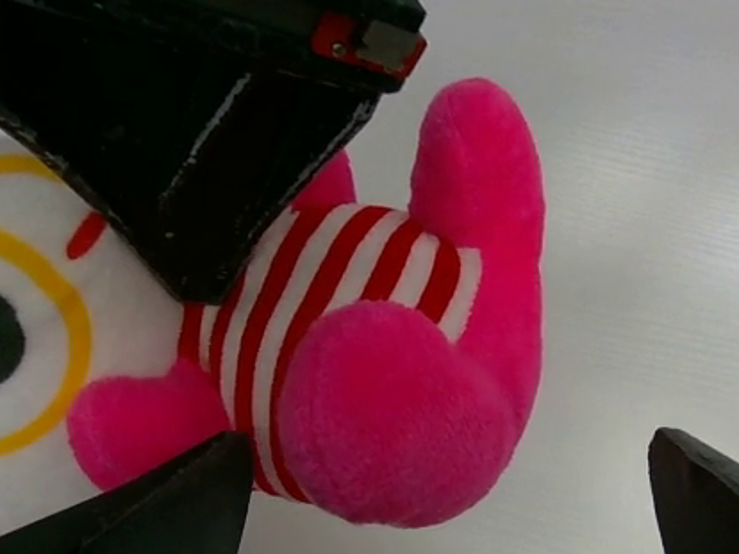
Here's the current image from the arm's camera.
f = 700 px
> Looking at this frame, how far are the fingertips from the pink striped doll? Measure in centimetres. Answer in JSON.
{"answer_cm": 8.8}
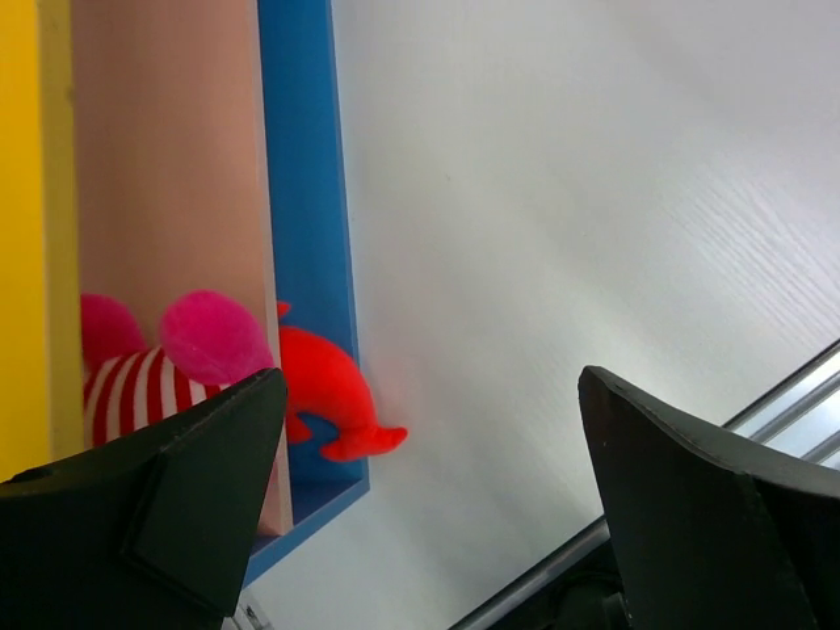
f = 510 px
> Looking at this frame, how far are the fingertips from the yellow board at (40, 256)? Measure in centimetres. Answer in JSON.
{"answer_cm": 12.8}
